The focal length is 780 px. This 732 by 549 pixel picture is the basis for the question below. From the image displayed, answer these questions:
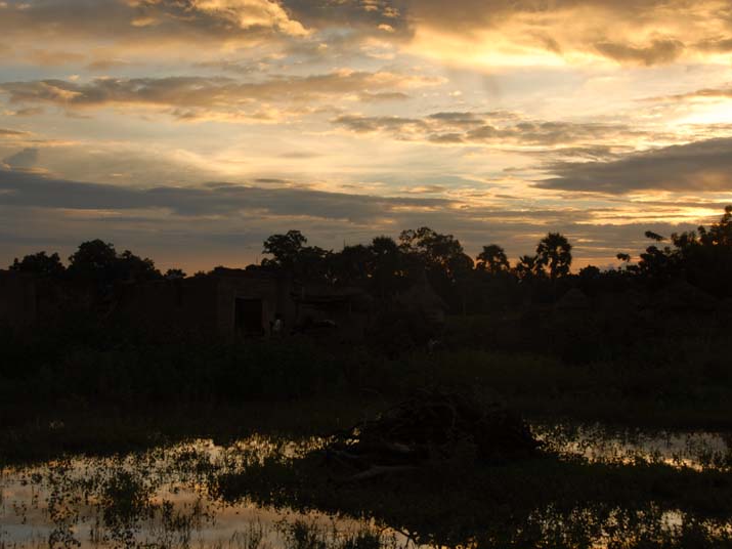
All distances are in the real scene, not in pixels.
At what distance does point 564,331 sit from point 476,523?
61.8 feet

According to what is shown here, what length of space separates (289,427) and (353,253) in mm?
51633

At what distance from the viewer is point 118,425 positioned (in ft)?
40.8

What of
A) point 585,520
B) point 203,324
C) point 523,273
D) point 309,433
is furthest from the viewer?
point 523,273

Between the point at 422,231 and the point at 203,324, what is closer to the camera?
the point at 203,324

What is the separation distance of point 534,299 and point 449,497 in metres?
54.9

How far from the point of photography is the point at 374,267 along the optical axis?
6582 centimetres

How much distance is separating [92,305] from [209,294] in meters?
4.55

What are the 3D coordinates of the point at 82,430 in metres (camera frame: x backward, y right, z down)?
(-11.97, -4.36, 2.40)

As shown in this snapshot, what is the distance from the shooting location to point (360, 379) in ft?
58.0

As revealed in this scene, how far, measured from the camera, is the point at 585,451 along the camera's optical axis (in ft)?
36.7

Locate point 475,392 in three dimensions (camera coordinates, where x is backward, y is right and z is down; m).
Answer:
(-11.20, 1.57, 1.70)

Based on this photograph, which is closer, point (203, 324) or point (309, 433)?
point (309, 433)

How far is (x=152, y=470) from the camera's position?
966 centimetres

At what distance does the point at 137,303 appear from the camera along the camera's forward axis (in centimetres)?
2547

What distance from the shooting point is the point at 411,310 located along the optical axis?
93.5ft

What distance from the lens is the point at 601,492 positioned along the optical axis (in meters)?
8.41

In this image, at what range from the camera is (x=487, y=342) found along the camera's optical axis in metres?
29.6

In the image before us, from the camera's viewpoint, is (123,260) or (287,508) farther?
(123,260)

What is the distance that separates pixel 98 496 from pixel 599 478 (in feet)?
18.4

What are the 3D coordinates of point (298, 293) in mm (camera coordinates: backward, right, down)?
(-28792, -2496, 701)

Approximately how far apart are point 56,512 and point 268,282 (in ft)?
64.5

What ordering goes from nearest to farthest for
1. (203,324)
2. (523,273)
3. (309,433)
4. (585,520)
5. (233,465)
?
(585,520)
(233,465)
(309,433)
(203,324)
(523,273)
